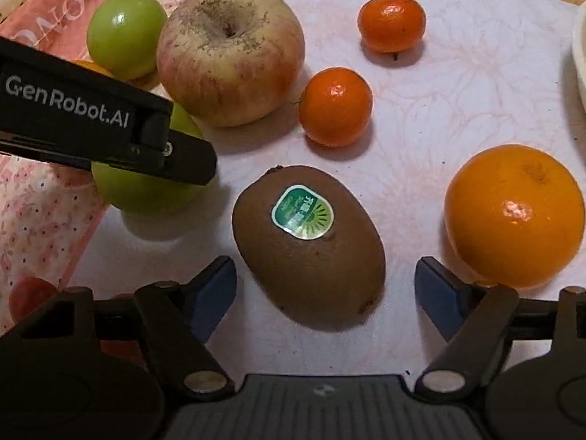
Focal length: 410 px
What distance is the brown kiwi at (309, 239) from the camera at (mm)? 138 millimetres
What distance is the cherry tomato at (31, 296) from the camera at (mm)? 145 millimetres
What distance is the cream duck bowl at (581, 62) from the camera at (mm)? 174 millimetres
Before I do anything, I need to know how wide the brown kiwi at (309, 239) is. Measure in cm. 4.7 centimetres
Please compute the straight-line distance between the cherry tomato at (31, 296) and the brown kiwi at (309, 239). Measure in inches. 5.3 inches
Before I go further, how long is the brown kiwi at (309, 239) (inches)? 2.6 inches
